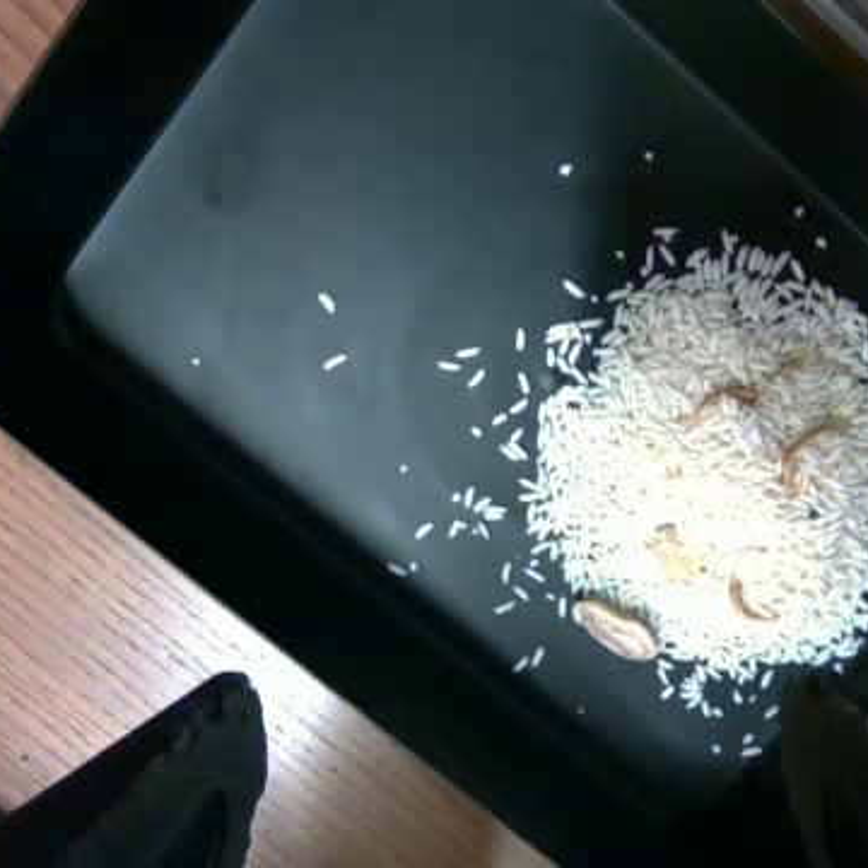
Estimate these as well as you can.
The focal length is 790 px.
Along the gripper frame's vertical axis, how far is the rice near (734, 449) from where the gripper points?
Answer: Down: 2.4 centimetres.
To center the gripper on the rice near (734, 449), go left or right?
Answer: Right.
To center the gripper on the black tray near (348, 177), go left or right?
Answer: Left.
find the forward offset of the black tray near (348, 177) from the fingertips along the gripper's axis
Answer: 14.9 centimetres.
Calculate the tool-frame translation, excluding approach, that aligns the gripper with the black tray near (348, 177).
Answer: Left: 4.5 centimetres / up: 4.2 centimetres.
